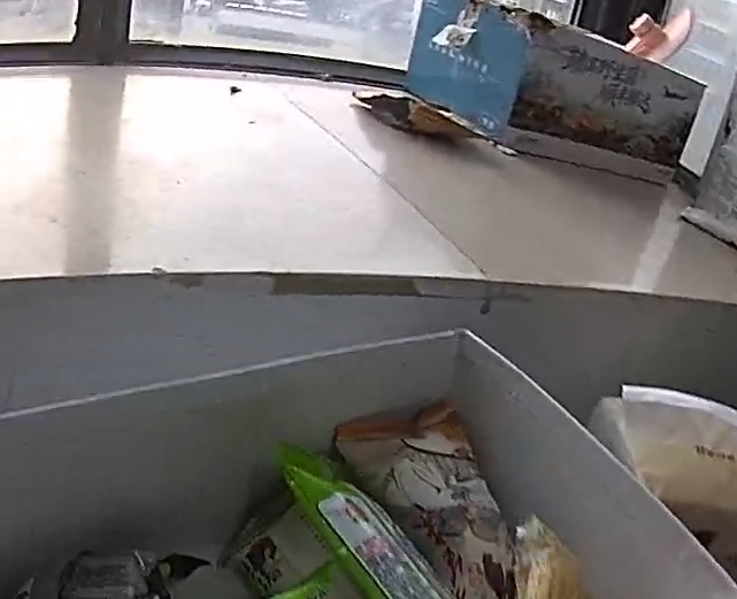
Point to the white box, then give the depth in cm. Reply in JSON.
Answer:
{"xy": [631, 527], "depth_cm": 30.8}

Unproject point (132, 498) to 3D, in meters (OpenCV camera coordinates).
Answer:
(-0.105, 0.088, 0.295)

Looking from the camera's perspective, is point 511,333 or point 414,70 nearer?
point 511,333

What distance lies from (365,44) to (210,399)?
2.477 feet

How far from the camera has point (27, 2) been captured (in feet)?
2.388

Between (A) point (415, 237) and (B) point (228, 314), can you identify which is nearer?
(B) point (228, 314)

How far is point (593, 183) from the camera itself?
76.5cm

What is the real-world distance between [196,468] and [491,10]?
0.651m

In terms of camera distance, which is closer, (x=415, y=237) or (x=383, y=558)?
(x=383, y=558)

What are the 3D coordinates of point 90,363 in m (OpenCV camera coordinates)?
(-0.146, 0.031, 0.351)

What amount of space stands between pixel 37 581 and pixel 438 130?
589 mm

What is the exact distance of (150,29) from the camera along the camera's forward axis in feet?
2.675

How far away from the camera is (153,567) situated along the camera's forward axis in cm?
26.7

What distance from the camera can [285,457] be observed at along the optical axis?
30.2cm

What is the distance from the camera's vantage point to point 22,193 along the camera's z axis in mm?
404

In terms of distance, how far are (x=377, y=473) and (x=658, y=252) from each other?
0.400 metres

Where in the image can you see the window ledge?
(206, 191)

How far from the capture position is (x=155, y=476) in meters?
0.299

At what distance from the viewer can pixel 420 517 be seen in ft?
1.096
